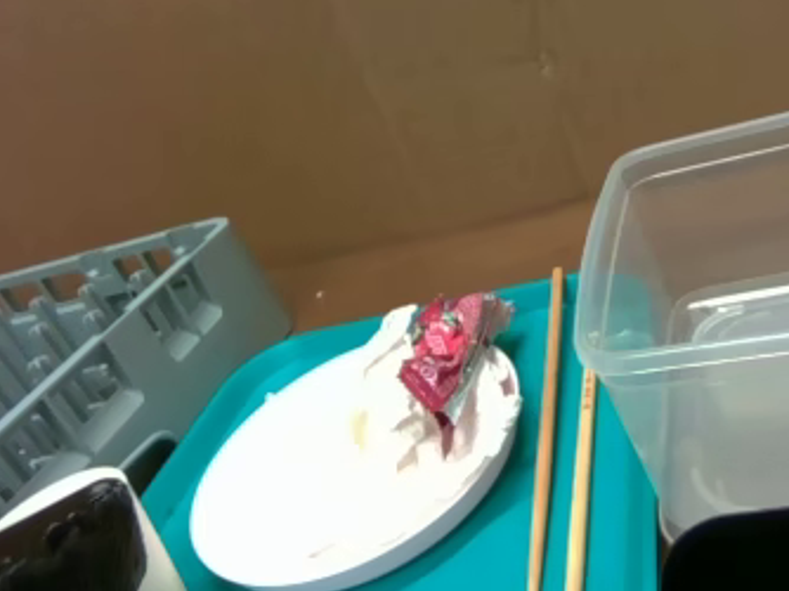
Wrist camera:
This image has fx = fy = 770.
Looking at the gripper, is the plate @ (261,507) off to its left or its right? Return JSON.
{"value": "left"}
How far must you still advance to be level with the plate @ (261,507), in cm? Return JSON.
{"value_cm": 23.8}
